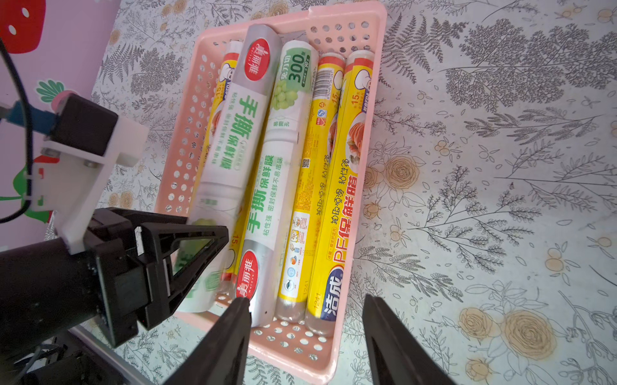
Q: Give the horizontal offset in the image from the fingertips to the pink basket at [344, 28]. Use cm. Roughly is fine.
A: right by 4
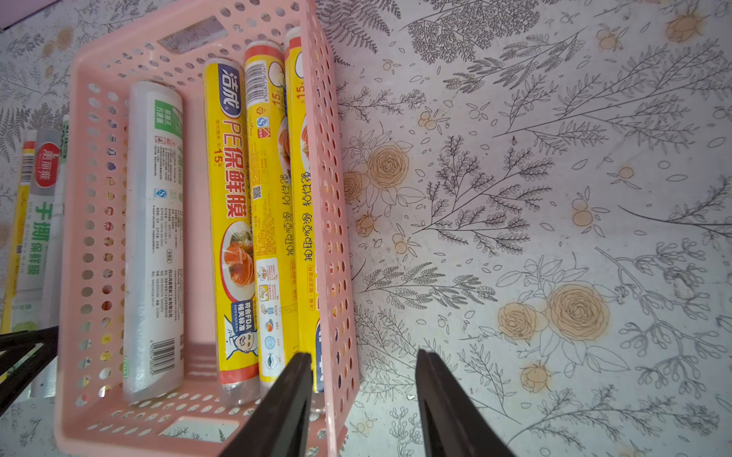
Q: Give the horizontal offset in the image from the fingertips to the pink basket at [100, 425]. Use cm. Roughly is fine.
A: left by 23
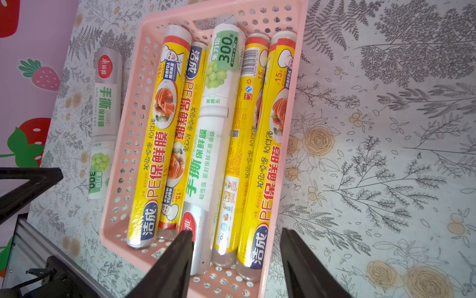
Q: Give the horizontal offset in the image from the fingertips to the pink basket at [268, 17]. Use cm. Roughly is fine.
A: right by 4
